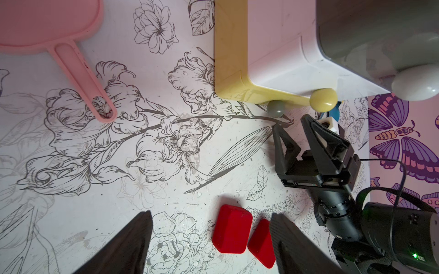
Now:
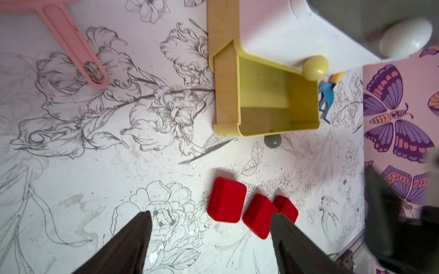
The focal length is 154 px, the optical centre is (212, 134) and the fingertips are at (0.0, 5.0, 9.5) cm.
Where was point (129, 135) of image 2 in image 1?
[135, 167]
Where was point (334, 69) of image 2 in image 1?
[342, 98]
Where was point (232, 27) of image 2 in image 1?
[240, 58]
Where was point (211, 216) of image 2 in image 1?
[216, 246]
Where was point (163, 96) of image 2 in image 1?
[170, 125]
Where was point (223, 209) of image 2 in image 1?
[228, 237]
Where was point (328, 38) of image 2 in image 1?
[338, 76]
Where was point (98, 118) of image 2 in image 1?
[105, 152]
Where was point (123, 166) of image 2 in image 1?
[128, 199]
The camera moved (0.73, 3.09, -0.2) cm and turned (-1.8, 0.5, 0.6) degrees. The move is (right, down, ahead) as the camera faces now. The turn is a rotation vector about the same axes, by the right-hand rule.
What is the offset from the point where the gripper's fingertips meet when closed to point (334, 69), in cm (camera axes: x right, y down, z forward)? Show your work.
Match in image 1: (342, 98)
Lens distortion: small, but non-square pixels can throw off triangulation
Estimated depth ~ 23.1 cm
Right of the camera ~ 18.4 cm
Down from the camera ~ -9.1 cm
From the fingertips = (right, down, depth) - fingertips = (18.4, -9.1, 23.1) - (0.0, 5.0, 9.5) = (18.4, -14.1, 13.6) cm
Is that point where the fingertips would close? no
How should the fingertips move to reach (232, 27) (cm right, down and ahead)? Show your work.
Match in image 1: (240, 58)
Lens distortion: small
Without the rotation = (240, 58) rotated by (1.8, -0.5, -0.6) degrees = (238, 52)
Shift in y = 52 - 27 = 25 px
Pixels from centre = 52 - 134 = -82 px
Depth = (focal length * move down - pixels from centre * move ahead) / shift = (154 * 3.09 - (-82) * (-0.2)) / 25 = (475.86 - 16.4) / 25 = 459.46 / 25 = 18.4 cm
Right of the camera ~ 2.4 cm
Down from the camera ~ -12.0 cm
From the fingertips = (right, down, depth) - fingertips = (2.4, -12.0, 18.4) - (0.0, 5.0, 9.5) = (2.4, -17.0, 8.9) cm
Is that point where the fingertips would close? no
